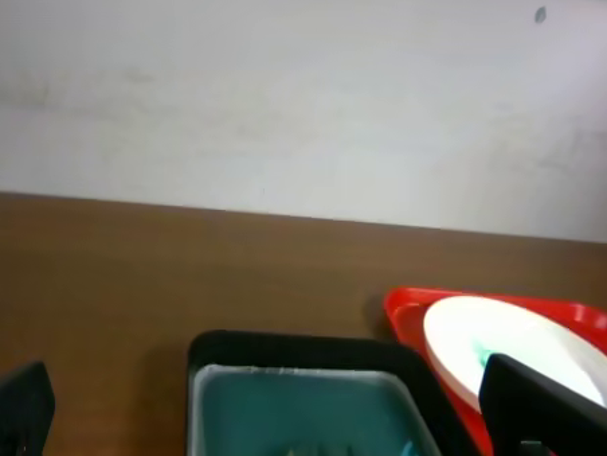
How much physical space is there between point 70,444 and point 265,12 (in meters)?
0.494

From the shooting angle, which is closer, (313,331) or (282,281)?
(313,331)

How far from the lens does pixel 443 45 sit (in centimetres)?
60.9

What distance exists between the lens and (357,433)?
315 mm

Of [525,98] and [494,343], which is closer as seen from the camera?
[494,343]

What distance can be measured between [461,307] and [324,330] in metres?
0.168

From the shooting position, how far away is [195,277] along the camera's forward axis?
464 millimetres

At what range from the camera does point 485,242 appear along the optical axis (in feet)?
2.394

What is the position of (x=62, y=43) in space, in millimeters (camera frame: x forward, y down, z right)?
(491, -218, -285)

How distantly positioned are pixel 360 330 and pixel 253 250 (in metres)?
0.174

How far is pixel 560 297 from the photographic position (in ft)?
1.993

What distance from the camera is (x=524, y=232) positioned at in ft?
2.609

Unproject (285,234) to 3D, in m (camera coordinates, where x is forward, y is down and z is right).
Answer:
(0.608, 0.009, -0.027)

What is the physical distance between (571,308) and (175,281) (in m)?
0.470

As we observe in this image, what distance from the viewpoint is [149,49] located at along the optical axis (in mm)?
518

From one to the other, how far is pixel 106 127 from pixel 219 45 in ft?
0.586

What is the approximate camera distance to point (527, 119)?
693 mm

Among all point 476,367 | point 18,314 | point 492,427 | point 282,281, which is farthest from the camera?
point 282,281

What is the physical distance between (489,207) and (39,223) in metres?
0.675

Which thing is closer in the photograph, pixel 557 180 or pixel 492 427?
pixel 492 427

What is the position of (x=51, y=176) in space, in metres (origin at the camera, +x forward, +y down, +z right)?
(0.555, -0.068, -0.336)

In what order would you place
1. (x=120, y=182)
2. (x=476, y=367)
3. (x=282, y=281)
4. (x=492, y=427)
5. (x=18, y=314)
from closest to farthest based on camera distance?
(x=492, y=427) < (x=18, y=314) < (x=476, y=367) < (x=282, y=281) < (x=120, y=182)

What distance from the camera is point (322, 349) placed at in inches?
13.71
